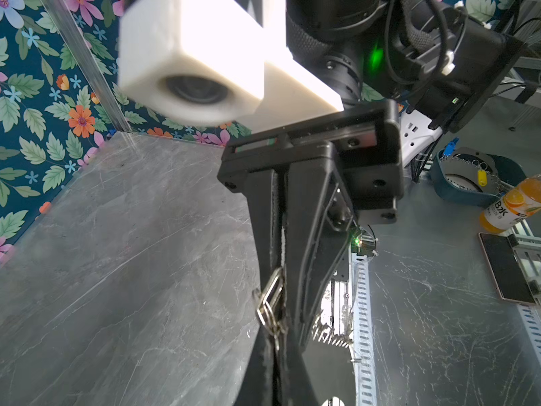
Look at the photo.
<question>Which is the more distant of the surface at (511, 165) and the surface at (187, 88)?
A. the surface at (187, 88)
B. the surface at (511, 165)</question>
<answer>B</answer>
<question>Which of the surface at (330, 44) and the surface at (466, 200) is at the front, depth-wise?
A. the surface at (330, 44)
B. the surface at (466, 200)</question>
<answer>A</answer>
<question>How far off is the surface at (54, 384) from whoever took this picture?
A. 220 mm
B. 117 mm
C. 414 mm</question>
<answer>C</answer>
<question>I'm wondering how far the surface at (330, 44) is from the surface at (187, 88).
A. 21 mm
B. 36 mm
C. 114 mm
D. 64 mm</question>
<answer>C</answer>
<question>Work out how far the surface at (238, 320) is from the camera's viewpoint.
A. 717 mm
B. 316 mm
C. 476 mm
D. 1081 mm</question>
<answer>C</answer>
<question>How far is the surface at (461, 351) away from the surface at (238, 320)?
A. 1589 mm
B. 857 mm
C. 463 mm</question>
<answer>C</answer>
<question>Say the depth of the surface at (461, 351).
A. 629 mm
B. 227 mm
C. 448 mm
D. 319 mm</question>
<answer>C</answer>
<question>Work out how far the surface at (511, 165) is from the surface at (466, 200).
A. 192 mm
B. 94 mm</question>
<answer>A</answer>
